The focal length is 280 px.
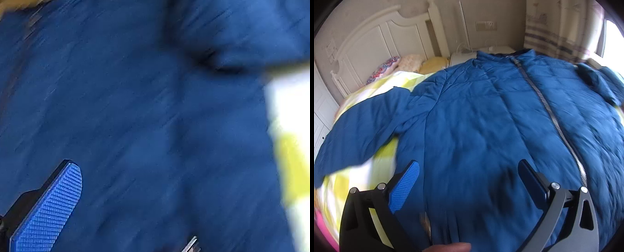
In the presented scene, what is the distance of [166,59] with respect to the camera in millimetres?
232

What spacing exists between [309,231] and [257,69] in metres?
0.13

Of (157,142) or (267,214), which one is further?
(157,142)

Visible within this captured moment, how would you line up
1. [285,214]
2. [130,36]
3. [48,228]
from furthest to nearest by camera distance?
[130,36]
[285,214]
[48,228]

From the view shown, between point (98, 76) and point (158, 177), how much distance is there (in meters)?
0.11

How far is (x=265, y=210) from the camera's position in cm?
14.5

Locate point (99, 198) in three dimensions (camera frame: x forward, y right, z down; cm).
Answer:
(17.4, -3.6, 4.6)

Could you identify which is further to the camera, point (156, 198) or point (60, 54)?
point (60, 54)

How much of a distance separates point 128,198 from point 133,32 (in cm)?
16.5

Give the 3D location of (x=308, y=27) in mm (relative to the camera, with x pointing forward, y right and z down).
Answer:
(189, 119, -75)

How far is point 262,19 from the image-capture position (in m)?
0.19

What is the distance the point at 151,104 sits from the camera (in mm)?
210

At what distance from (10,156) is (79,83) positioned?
86 millimetres

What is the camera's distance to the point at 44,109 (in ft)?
0.76

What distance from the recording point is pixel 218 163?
171 mm

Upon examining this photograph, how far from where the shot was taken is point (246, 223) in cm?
14.3

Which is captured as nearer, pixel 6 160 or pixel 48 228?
pixel 48 228

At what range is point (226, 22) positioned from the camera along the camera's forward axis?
190 millimetres

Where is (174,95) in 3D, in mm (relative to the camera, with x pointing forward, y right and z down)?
(211, 15, -23)

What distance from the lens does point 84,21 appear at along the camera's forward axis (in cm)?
31.1

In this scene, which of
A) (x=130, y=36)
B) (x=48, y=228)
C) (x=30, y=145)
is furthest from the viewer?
(x=130, y=36)

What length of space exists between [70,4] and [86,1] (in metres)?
0.03

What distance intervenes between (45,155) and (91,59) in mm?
105
